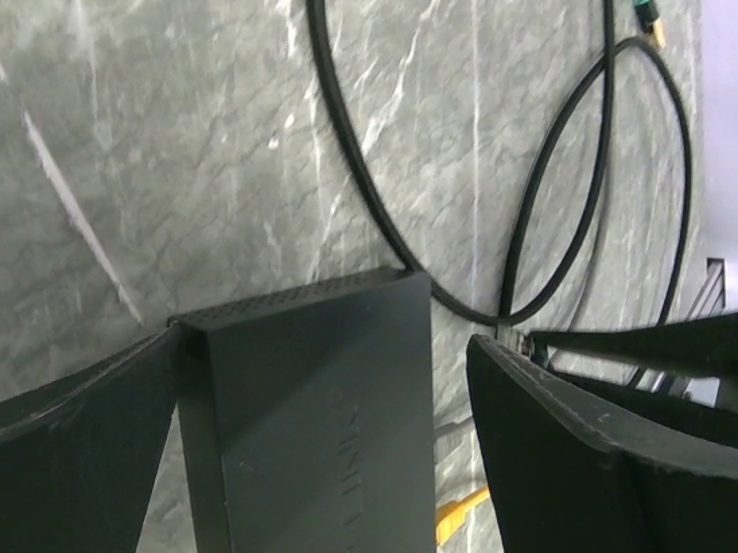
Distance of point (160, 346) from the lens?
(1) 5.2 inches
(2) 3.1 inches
1

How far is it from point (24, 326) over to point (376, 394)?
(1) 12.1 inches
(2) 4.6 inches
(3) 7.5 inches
2

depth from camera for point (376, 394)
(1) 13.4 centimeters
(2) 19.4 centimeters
2

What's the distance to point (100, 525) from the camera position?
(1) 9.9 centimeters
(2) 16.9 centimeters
1

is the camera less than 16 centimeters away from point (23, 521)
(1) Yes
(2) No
1

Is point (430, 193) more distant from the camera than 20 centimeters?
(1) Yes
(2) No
1

